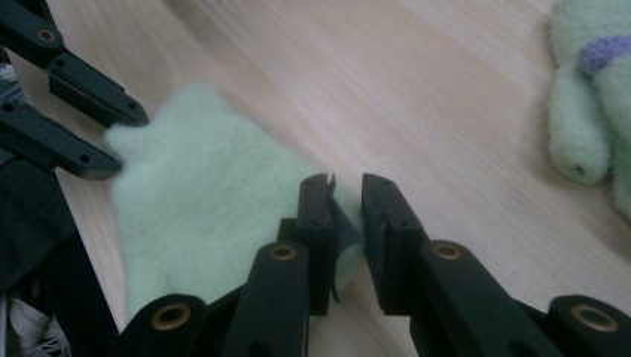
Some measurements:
- the surface at <512, 186> or the surface at <212, 61> in front: surface at <512, 186>
- real distance the surface at <252, 280> to the surface at <17, 149> (cm): 11
- depth of the surface at <17, 149> (cm): 11
